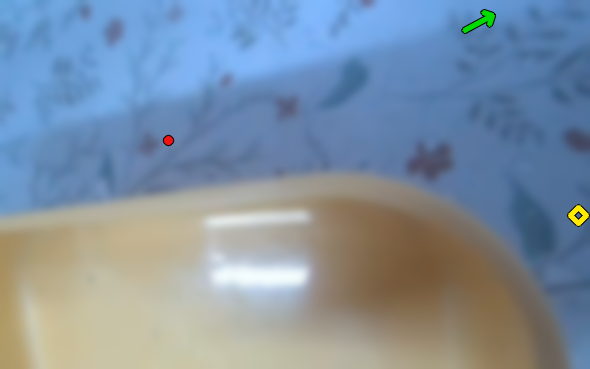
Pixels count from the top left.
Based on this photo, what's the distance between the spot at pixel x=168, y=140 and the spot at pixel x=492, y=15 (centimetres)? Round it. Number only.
16

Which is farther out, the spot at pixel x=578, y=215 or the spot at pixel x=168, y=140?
spot at pixel x=168, y=140

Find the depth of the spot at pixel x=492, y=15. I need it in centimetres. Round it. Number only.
23

